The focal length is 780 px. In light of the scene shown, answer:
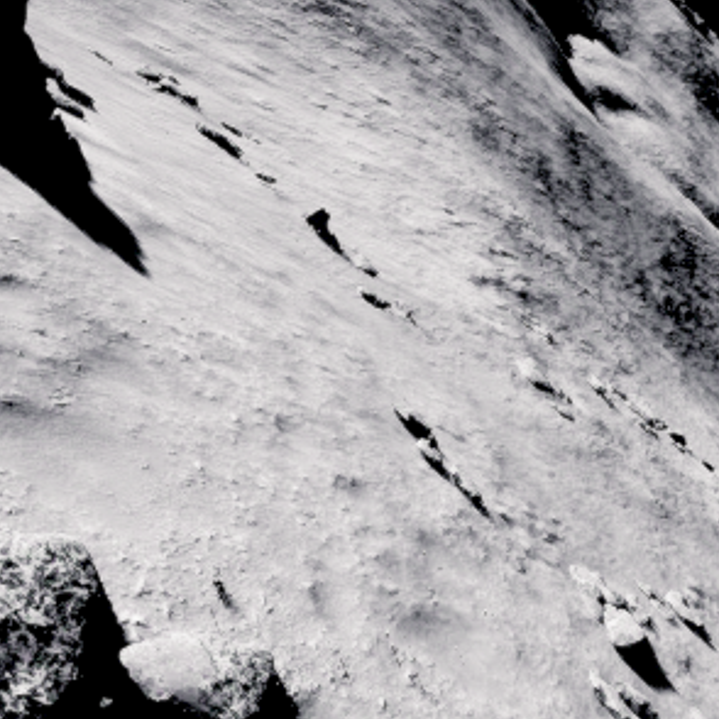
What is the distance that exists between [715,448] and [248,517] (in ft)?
117

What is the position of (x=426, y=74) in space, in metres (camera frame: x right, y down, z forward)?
(4.72, -18.29, 53.50)

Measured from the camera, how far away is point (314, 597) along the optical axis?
663 centimetres

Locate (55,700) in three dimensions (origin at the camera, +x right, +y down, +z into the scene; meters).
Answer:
(-1.50, 1.71, 3.86)

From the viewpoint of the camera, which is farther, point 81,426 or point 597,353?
point 597,353

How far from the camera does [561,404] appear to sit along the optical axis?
22.1m

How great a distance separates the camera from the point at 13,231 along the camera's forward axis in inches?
341

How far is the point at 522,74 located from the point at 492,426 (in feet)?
211

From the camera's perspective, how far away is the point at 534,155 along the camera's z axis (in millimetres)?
59809

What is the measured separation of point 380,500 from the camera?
925 centimetres

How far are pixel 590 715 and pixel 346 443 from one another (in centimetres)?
437

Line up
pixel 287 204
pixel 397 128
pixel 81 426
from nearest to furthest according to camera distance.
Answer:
pixel 81 426 → pixel 287 204 → pixel 397 128

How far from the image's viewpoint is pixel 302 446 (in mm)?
9046

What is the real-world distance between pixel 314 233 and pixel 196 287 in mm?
9252

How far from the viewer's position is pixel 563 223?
54.0m

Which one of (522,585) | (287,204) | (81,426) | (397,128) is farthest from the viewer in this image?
(397,128)

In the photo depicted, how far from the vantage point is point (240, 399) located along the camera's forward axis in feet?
29.5

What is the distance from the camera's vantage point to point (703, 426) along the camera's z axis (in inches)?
1585

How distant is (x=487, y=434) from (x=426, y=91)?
40.0 meters

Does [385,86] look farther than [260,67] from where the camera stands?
Yes

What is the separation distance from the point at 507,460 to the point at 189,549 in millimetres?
9564

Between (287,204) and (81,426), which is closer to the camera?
(81,426)

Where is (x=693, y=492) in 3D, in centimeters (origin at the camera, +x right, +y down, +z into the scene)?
(1096, 439, 2438)
